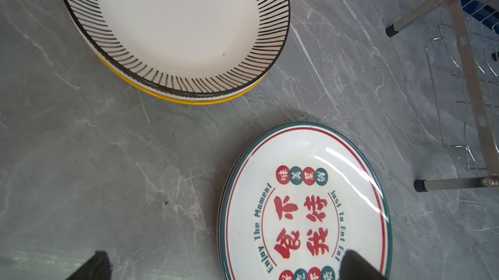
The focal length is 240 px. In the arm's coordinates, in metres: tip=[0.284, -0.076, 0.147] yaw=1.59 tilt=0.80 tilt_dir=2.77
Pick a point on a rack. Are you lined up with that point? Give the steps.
Rack: at (476, 98)
Where the gripper would land, going straight down: (175, 226)
Offset right in the image ≈ 0.333 m
Offset up in the image ≈ 0.131 m
Image right, in the arm's axes = (cos(yaw), sin(yaw)) = (cos(1.59), sin(1.59)) = (-0.019, 1.000)
Image up, in the arm's axes = (-sin(yaw), cos(yaw)) = (-1.000, -0.019)
Move = offset right * image right + offset up * image up = 0.333 * (-0.019, 1.000) + 0.131 * (-1.000, -0.019) = (-0.137, 0.331) m
Goal = tip + move = (0.284, -0.076) + (-0.137, 0.331) = (0.147, 0.255) m
Distance to move = sqrt((-0.137)^2 + 0.331^2) = 0.358 m
Lined up (within 0.02 m)? 0.358 >= 0.02, so no
